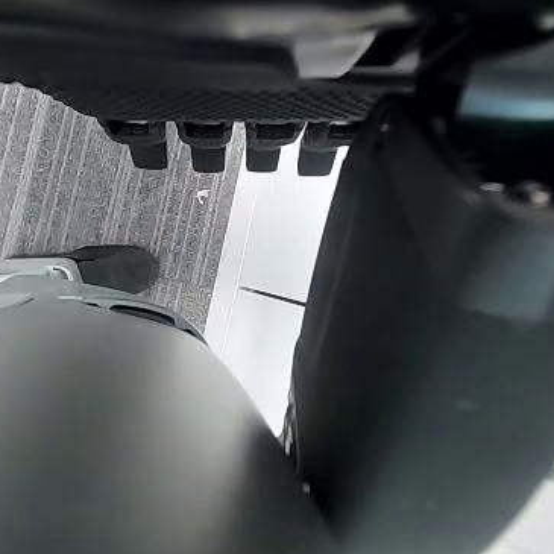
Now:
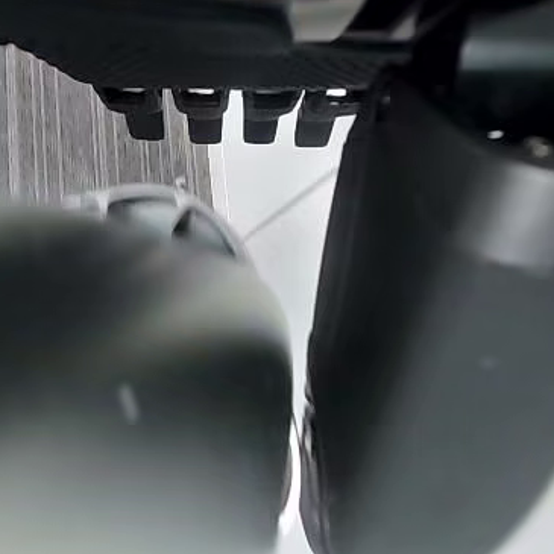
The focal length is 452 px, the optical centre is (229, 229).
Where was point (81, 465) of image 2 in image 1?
out of view
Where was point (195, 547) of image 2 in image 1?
out of view
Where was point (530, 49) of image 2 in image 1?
moved
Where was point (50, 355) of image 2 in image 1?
out of view
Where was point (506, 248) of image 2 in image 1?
moved
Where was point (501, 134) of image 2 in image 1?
on the gripper
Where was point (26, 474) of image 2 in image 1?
out of view
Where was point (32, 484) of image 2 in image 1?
out of view
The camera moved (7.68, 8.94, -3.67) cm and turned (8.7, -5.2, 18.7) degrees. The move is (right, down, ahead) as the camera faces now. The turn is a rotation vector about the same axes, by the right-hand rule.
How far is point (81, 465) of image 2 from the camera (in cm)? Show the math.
Match in image 1: out of view, so can't triangulate
Depth ~ 6.6 cm
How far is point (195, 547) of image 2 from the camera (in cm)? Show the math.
Match in image 1: out of view, so can't triangulate
Depth ~ 6.7 cm
